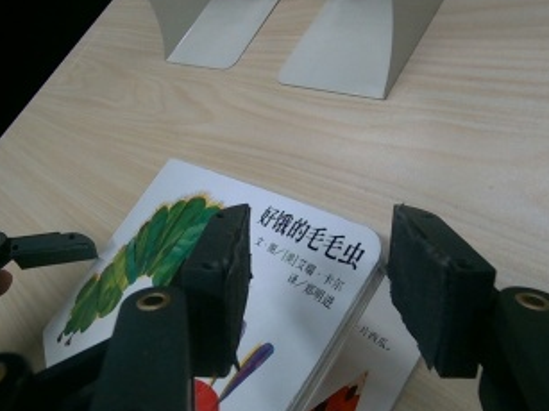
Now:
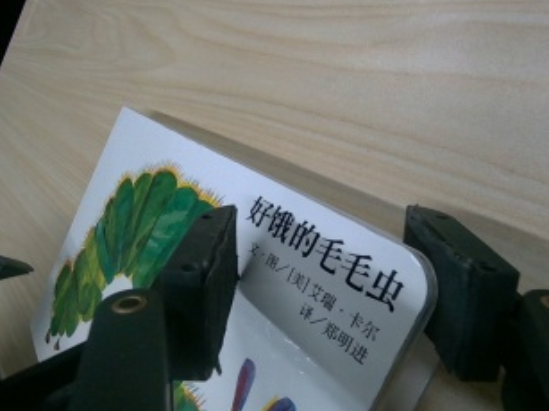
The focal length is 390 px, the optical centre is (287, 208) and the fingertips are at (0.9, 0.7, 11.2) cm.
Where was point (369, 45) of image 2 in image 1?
[368, 127]
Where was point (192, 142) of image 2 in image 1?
[222, 175]
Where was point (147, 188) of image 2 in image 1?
[180, 211]
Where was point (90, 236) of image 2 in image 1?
[120, 252]
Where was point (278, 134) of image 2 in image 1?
[297, 177]
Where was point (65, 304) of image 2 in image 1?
[84, 308]
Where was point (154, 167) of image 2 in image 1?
[189, 195]
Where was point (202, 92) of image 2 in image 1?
[237, 144]
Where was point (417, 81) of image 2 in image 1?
[399, 151]
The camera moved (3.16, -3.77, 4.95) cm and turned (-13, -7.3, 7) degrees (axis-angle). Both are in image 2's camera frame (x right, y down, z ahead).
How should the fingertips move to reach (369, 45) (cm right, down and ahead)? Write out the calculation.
Match in image 1: (368, 127)
Lens distortion: small
Without the rotation = (368, 127) rotated by (13, 7.3, -7) degrees = (413, 9)
Disparity in x = 413 − 369 = 44 px
Pixels from centre = 413 − 287 = 126 px
Depth = (focal length × move right − pixels from centre × move ahead) ÷ disparity = (390 × 3.16 − 126 × 4.95) ÷ 44 = (1232.4 − 623.7) ÷ 44 = 608.7 ÷ 44 = 13.8 cm
Right of the camera = (x − centre x) × depth ÷ focal length = (369 − 287) × 13.8 ÷ 390 = 2.9 cm
Down from the camera = (y − centre y) × depth ÷ focal length = (45 − 208) × 13.8 ÷ 390 = -5.8 cm
From the fingertips = (right, down, depth) − fingertips = (2.9, -5.8, 13.8) − (0.9, 0.7, 11.2) = (2.0, -6.5, 2.6) cm
Between the fingers? no
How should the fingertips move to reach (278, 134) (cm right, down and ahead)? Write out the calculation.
Match in image 1: (297, 177)
Lens distortion: small
Without the rotation = (297, 177) rotated by (13, 7.3, -7) degrees = (339, 80)
Disparity in x = 339 − 278 = 61 px
Pixels from centre = 339 − 287 = 52 px
Depth = (focal length × move right − pixels from centre × move ahead) ÷ disparity = (390 × 3.16 − 52 × 4.95) ÷ 61 = (1232.4 − 257.4) ÷ 61 = 975 ÷ 61 = 16.0 cm
Right of the camera = (x − centre x) × depth ÷ focal length = (278 − 287) × 16.0 ÷ 390 = -0.4 cm
Down from the camera = (y − centre y) × depth ÷ focal length = (134 − 208) × 16.0 ÷ 390 = -3.0 cm
From the fingertips = (right, down, depth) − fingertips = (-0.4, -3.0, 16.0) − (0.9, 0.7, 11.2) = (-1.3, -3.7, 4.8) cm
Between the fingers? no
